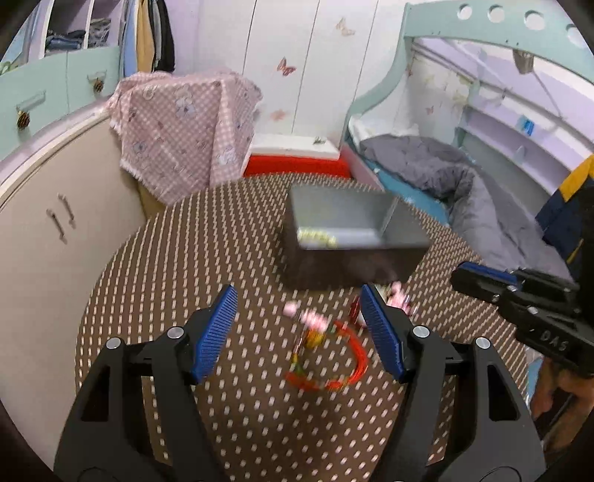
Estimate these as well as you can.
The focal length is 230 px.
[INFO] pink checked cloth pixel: 186,129
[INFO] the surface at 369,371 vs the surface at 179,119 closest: The surface at 369,371.
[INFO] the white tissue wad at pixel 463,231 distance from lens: Not in the image.
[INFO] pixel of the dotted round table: 186,267
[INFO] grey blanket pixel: 464,186
